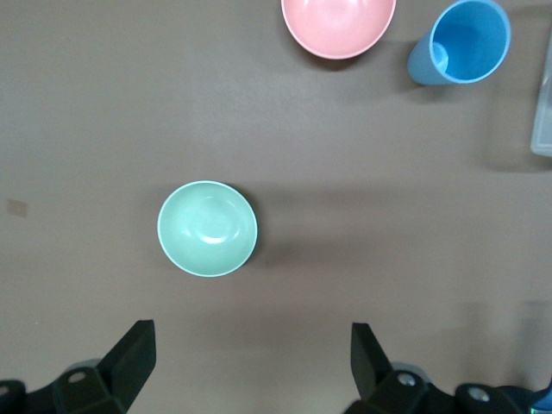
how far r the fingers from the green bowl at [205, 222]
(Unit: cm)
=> approximately 34.7 cm
